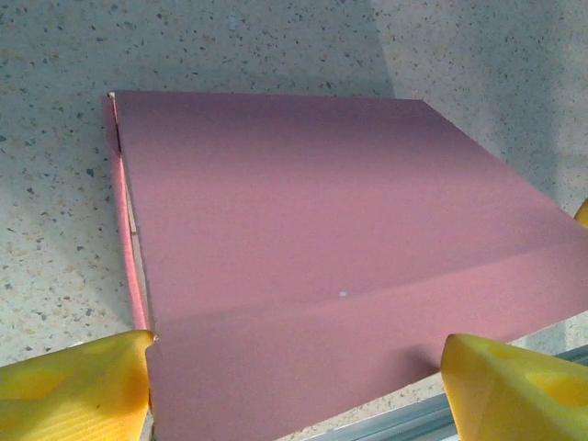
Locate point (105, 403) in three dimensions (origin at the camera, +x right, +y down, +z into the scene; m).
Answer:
(-0.038, 0.037, 0.071)

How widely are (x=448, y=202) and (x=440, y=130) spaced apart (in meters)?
0.078

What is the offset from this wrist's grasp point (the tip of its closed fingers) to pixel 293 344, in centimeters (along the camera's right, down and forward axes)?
(-0.1, -0.3, -0.5)

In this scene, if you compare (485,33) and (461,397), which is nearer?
(461,397)

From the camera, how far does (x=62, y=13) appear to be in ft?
0.566

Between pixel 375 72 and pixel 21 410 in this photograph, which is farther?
pixel 375 72

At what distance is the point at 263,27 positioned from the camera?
0.712 ft

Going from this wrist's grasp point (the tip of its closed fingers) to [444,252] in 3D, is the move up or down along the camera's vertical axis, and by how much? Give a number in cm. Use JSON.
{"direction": "up", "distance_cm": 2.3}

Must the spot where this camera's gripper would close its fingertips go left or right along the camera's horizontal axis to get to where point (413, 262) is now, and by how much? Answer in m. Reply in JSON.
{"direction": "right", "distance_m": 0.039}

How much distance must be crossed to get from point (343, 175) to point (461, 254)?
5.5 cm

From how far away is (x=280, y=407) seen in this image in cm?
7.9

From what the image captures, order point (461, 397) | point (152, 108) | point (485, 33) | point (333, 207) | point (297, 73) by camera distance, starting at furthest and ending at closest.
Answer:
1. point (485, 33)
2. point (297, 73)
3. point (152, 108)
4. point (333, 207)
5. point (461, 397)

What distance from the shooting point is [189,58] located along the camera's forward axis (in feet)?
0.657

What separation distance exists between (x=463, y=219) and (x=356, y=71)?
0.494 ft

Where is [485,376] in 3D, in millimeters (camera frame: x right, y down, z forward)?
(39, 32, 73)

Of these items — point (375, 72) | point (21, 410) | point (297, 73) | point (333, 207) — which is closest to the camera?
point (21, 410)

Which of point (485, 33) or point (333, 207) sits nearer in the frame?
point (333, 207)

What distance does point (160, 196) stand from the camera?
4.55 inches

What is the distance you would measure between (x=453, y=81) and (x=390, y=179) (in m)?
0.191

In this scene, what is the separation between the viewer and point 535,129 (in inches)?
13.65

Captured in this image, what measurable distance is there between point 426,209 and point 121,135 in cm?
12.3

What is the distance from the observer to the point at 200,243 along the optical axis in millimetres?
105

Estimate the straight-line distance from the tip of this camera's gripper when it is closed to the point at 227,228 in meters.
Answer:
0.043

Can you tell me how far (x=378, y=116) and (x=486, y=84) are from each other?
0.556 ft

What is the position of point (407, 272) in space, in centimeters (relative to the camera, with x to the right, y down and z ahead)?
(3.6, 1.7, 11.4)

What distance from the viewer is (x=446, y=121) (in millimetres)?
223

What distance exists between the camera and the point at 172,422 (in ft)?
0.238
